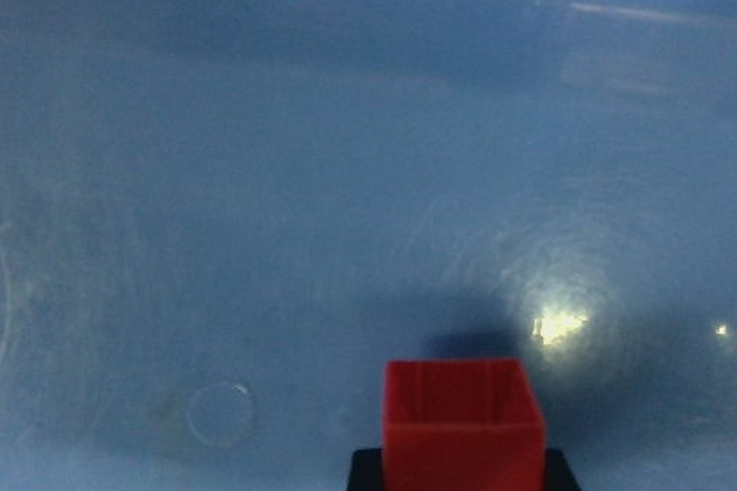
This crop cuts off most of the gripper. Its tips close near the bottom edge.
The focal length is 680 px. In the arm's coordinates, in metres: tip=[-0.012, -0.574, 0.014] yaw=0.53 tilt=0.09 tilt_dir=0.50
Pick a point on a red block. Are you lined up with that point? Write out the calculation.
Red block: pixel (461, 459)
Going straight down, the gripper lands at: (464, 485)
Offset right in the picture ≈ -0.005 m
Offset up in the picture ≈ 0.018 m
Picture right, in the arm's axes = (cos(yaw), sin(yaw)) = (cos(0.53), sin(0.53)) = (0.863, 0.506)
Picture up, in the arm's axes = (-sin(yaw), cos(yaw)) = (-0.506, 0.863)
Move = offset right · picture right + offset up · picture up = -0.005 · (0.863, 0.506) + 0.018 · (-0.506, 0.863) = (-0.013, 0.013) m
Goal = tip + move = (-0.012, -0.574) + (-0.013, 0.013) = (-0.025, -0.561) m
Distance to move = √((-0.013)² + 0.013²) = 0.018 m
Lined up (within 0.02 m)? 0.018 < 0.02, so yes
